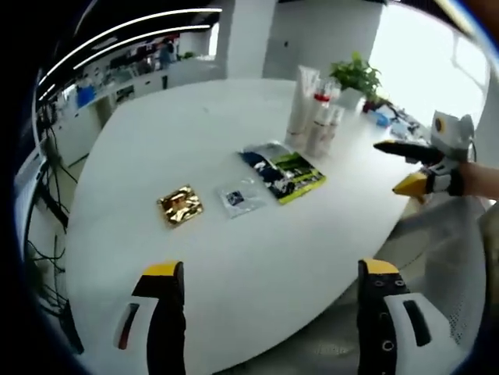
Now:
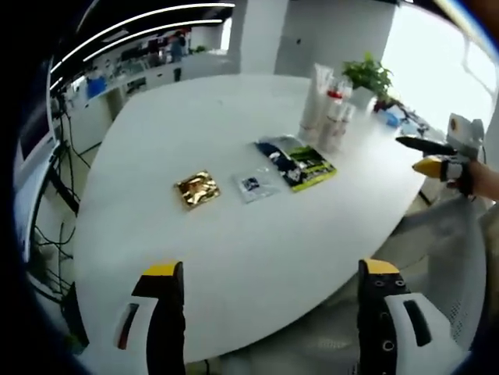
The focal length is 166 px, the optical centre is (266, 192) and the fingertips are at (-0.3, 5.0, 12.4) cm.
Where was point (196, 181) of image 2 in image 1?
[179, 197]
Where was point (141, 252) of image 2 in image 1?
[128, 271]
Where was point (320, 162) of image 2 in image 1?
[308, 169]
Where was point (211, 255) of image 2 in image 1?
[197, 275]
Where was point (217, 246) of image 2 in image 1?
[202, 265]
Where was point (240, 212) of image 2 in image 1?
[224, 227]
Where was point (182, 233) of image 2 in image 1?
[166, 252]
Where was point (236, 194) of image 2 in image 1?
[220, 209]
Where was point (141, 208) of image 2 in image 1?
[126, 226]
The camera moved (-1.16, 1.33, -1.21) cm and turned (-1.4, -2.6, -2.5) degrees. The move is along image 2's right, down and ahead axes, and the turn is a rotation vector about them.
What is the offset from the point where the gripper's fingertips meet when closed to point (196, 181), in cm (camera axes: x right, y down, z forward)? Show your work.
Match in image 1: (179, 197)
Lens distortion: small
Corrected for the turn = (179, 197) rotated by (1.4, 2.6, 2.5) degrees = (188, 189)
Disparity in x = 188 - 196 = -8 px, too small to triangulate
Depth by eye: about 25.8 cm
Right of the camera: about -11.7 cm
Down from the camera: about -1.8 cm
Offset = (right, down, depth) - fingertips = (-11.7, -1.8, 25.8) - (-0.3, 5.0, 12.4) = (-11.4, -6.8, 13.4) cm
Would closing now pinch that exact spot? no
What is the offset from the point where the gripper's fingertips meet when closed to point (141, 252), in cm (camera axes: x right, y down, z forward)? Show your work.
Match in image 1: (128, 271)
Lens distortion: too large to triangulate
Depth by eye: about 16.5 cm
Right of the camera: about -16.9 cm
Down from the camera: about 8.2 cm
Offset = (right, down, depth) - fingertips = (-16.9, 8.2, 16.5) - (-0.3, 5.0, 12.4) = (-16.6, 3.2, 4.1) cm
Would closing now pinch that exact spot? no
